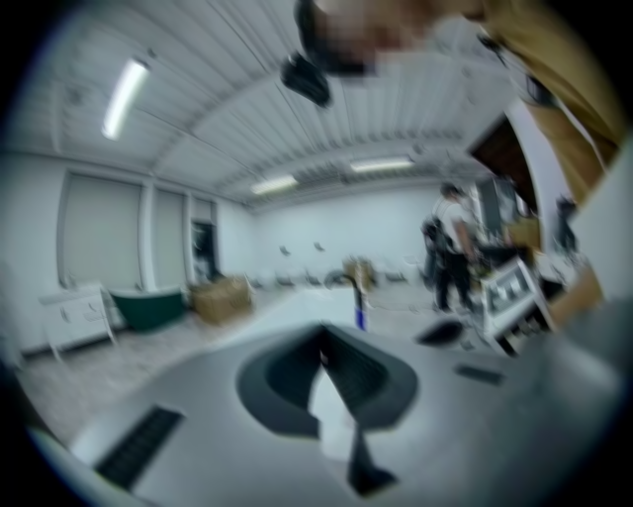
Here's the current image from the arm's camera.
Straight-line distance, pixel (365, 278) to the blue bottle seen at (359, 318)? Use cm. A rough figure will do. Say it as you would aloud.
Two hundred eighty-three centimetres.
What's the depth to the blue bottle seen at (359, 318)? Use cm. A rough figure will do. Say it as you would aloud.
Fifty-six centimetres.
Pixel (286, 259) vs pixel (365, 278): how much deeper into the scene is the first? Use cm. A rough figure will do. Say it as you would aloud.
One hundred twelve centimetres.
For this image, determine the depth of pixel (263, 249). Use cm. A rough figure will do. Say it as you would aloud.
Four hundred fifty-three centimetres.
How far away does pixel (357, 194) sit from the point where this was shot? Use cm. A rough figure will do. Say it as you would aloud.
Three hundred seventy-four centimetres.
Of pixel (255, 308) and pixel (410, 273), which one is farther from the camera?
Pixel (410, 273).
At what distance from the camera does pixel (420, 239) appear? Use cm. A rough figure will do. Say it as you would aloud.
Three hundred thirty-seven centimetres.
